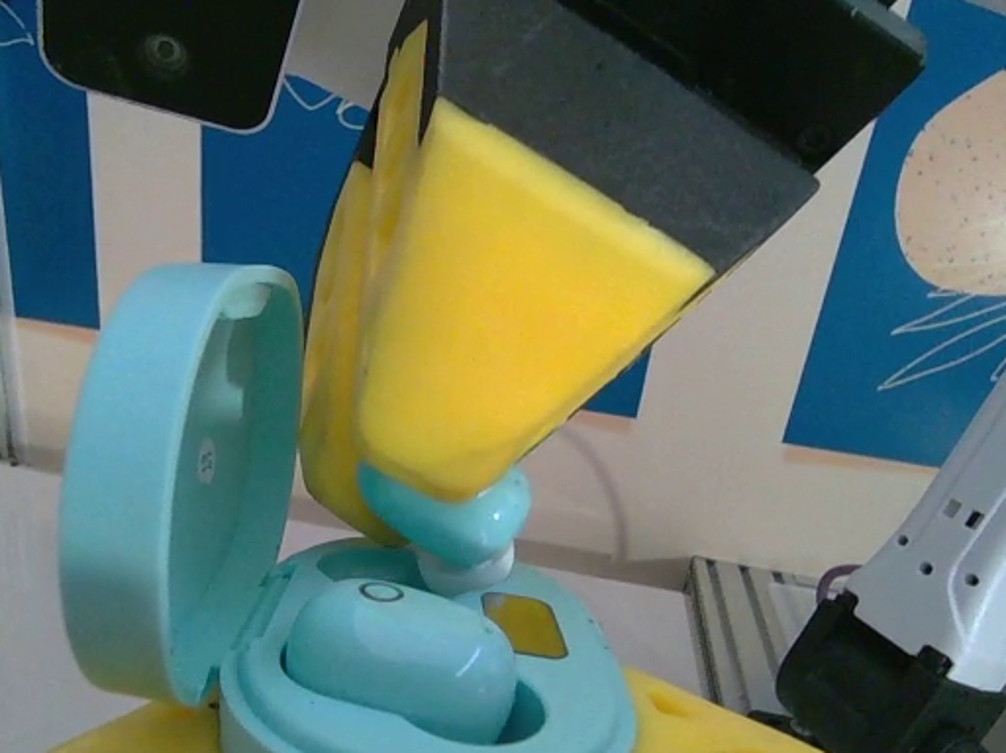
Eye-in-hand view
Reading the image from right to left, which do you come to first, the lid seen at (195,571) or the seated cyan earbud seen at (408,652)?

the seated cyan earbud

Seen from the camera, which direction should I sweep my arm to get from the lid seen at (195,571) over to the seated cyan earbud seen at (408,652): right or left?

right

